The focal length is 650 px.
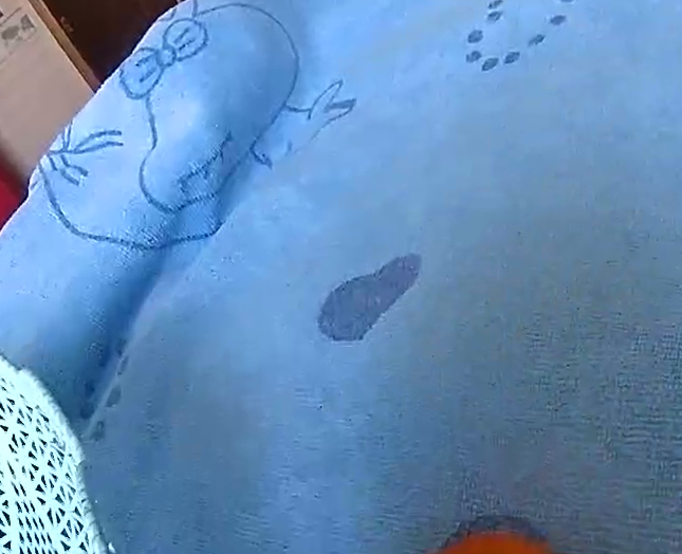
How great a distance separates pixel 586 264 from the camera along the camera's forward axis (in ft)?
0.555

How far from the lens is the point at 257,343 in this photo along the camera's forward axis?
0.218m

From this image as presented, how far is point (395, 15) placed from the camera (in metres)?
0.344

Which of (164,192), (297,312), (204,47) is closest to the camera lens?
(297,312)

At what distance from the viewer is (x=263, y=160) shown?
12.08 inches

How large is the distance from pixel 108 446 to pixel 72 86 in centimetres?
350.9

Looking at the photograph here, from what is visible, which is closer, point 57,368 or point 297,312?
point 297,312

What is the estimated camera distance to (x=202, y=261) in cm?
26.9

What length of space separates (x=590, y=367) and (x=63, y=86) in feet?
11.925

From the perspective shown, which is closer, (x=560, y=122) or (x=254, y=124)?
(x=560, y=122)

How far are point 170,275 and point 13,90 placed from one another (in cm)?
347.2

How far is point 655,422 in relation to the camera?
12.8 cm

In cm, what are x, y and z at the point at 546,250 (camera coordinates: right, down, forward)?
(5.8, -0.9, 18.0)

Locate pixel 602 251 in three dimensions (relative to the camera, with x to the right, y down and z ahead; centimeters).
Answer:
(7.0, -0.9, 16.9)

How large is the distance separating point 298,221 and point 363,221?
0.033m

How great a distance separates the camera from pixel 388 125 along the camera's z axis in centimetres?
28.0

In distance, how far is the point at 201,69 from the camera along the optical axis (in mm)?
293

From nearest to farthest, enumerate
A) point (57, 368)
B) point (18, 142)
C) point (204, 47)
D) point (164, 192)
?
1. point (57, 368)
2. point (164, 192)
3. point (204, 47)
4. point (18, 142)

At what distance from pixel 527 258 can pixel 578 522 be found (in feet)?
0.270

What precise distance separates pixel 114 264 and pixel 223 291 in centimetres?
5.4

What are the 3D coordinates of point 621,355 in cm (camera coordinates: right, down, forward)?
(6.6, 1.8, 14.4)

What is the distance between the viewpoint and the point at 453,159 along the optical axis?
237 millimetres

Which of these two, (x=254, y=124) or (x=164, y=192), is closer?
(x=164, y=192)
